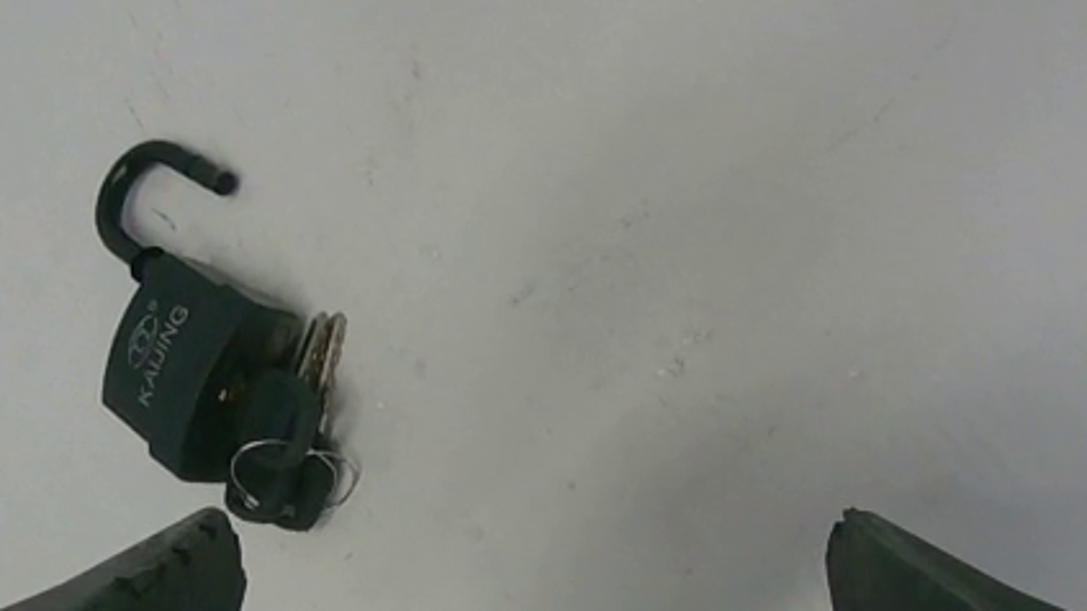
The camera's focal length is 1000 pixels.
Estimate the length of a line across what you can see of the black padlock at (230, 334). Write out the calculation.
Real size ~ 6.0 cm
Opposite edges: (114, 339), (311, 331)
Apparent size = sqrt((311 - 114)**2 + (339 - 331)**2) = 197 px
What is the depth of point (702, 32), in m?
0.24
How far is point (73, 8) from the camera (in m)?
0.36
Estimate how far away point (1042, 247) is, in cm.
20.4
